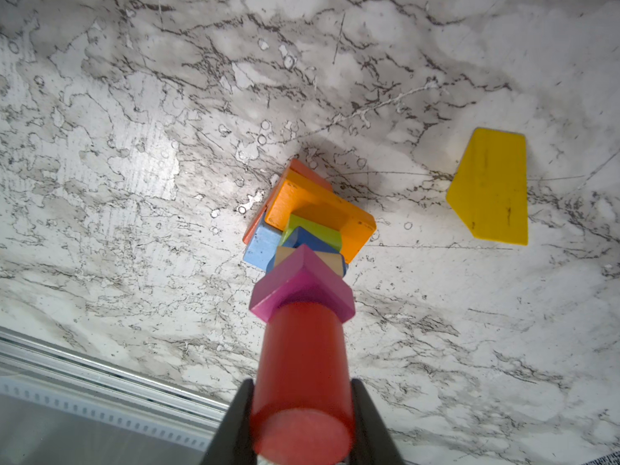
For the TCP to aim directly at the magenta block @ x=303, y=283, the required in-plane correction is 0.0 inches to the right and 1.1 inches up.
For the TCP to aim directly at the red cylinder @ x=301, y=363, the required in-plane correction is 0.0 inches to the right and 0.9 inches up.
To line the gripper up with the metal rail @ x=66, y=385, it needs to move 10.7 inches to the left.
Projected onto the approach axis, the distance from the fingertips to the magenta block @ x=303, y=283 comes to 0.8 inches.
The gripper's remaining advance to be level with the metal rail @ x=66, y=385 is 6.1 inches.
